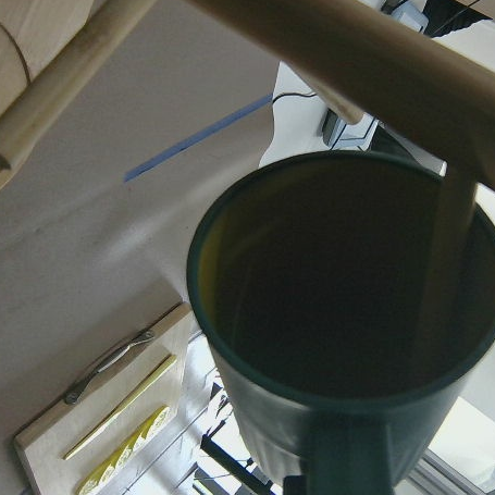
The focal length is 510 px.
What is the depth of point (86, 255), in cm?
41.9
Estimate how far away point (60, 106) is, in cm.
13.8
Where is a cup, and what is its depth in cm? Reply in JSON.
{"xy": [348, 403], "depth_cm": 9.4}
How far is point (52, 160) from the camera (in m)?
0.329
